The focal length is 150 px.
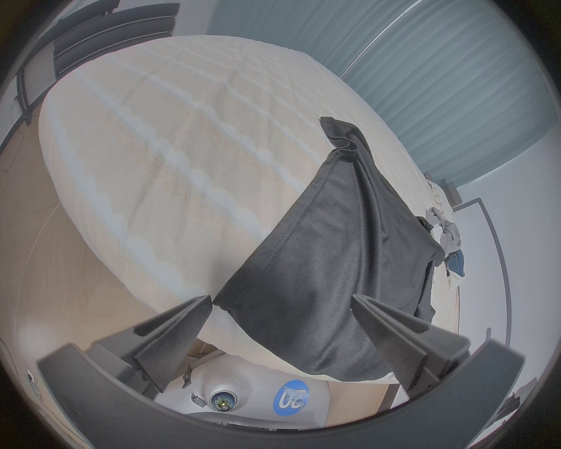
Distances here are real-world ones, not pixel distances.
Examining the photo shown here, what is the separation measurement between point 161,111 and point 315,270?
0.241 metres

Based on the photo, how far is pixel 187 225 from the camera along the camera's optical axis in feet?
0.348

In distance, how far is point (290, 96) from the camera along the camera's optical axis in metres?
0.252

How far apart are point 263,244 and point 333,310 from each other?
0.096 m

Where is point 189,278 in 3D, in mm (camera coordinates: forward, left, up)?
(96, 65, -39)

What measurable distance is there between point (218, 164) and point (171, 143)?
0.176 ft

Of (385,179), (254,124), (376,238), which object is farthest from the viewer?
(385,179)

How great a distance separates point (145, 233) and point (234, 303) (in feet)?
0.277

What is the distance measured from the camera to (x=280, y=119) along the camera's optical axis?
0.676 feet

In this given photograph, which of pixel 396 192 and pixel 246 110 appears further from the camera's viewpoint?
pixel 396 192

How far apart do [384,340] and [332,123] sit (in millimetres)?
334

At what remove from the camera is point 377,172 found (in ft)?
0.932

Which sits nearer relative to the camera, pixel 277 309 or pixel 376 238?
pixel 277 309

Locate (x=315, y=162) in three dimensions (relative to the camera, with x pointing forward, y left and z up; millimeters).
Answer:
(204, -51, 87)

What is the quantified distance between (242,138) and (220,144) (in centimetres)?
2.9

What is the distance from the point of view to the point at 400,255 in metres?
0.236

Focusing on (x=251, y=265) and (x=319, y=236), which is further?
(x=319, y=236)

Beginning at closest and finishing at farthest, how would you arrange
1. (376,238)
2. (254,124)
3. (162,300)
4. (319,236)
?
(162,300), (319,236), (254,124), (376,238)

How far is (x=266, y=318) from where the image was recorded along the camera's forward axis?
4.22 inches

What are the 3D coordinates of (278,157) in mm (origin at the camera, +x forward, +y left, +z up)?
(174, 2, 81)

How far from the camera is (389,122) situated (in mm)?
1058

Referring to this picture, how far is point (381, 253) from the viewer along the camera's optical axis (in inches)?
7.75

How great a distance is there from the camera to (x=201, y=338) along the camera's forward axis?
0.092 metres
